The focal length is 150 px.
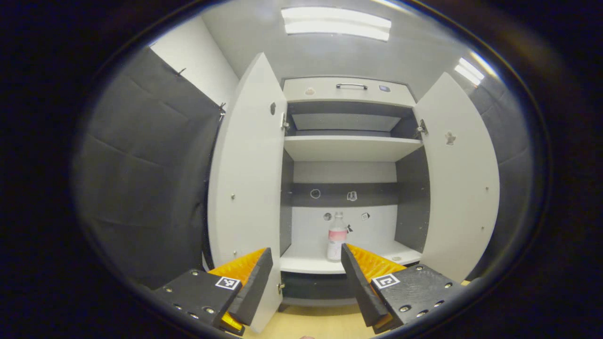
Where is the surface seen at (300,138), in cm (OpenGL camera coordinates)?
(-0.6, 12.3, -48.1)

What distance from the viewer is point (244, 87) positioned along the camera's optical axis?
0.209m

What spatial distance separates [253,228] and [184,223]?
2.539 ft

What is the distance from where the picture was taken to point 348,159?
0.662m

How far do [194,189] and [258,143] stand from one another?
0.825 m

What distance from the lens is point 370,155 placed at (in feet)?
1.930

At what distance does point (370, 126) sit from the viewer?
64.3 cm

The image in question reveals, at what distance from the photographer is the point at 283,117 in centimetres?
44.0

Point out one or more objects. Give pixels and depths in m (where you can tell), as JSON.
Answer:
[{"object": "open cabinet", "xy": [348, 90], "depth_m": 0.464}, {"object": "white plaster wall", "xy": [195, 52]}, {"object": "bottle", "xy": [336, 238], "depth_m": 0.440}]

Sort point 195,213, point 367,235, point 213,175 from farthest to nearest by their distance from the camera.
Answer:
point 195,213 → point 367,235 → point 213,175

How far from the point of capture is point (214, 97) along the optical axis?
4.649ft

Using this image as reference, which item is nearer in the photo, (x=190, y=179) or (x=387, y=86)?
(x=387, y=86)

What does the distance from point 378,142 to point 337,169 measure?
0.878 ft

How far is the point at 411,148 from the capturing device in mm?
464

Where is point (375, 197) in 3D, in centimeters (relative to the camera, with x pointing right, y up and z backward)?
(34.2, -14.0, -63.8)

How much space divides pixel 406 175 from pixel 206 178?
1.194m

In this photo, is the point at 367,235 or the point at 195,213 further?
the point at 195,213

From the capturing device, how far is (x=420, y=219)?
392mm
